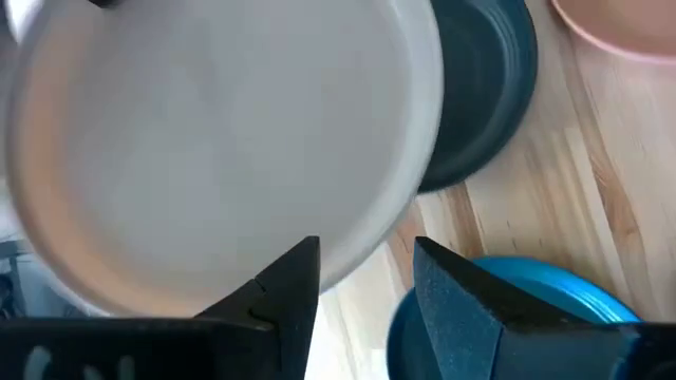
Operator: If the photo were mistakenly rotated 180 degrees and then flipped top-to-bottom, which side of centre would the black plate at 487,31 be on, right or left?
Robot: Left.
Operator: If you stood behind the camera looking the way it points, which hand would be on the side of the black plate at 487,31: right or left?
Robot: Right.
Operator: If the photo were rotated a quarter turn clockwise, would the dark teal plate at 550,283 end up nearer the top or bottom?
Robot: Bottom.
